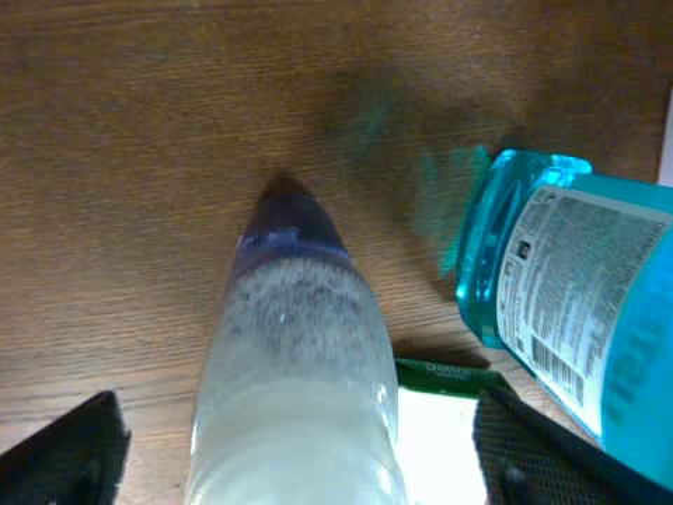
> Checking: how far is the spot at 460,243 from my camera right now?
20.1 cm from the camera.
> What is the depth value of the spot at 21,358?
19.6 cm, roughly.
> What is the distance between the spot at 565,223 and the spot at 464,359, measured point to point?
9.9 cm or so.
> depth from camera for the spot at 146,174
About 18.0 cm from the camera.
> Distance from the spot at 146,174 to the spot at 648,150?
I get 21.1 cm.
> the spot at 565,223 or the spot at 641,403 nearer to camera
Pretty sure it's the spot at 641,403.
